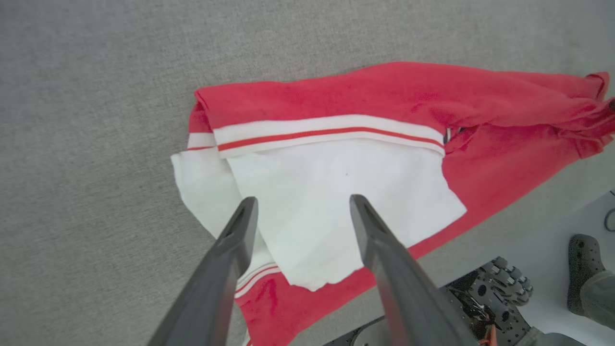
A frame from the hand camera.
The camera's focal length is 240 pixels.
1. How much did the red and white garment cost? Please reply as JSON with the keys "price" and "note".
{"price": null, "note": "The photo doesn't show what the garment cost, so I can't tell."}
2. Estimate the distance that separates the spot at (336,192) and the point at (82,295). Report lengths in metres. Digits only.
0.176
3. Can you tell how far the point at (82,295) is from the camera, in metres? Digits only.
0.142
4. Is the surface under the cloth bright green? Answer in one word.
No
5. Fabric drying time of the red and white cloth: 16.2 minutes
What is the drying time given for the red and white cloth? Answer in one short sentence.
The drying time given for the cloth is 16.2 minutes.
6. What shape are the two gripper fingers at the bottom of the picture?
Long and tapering
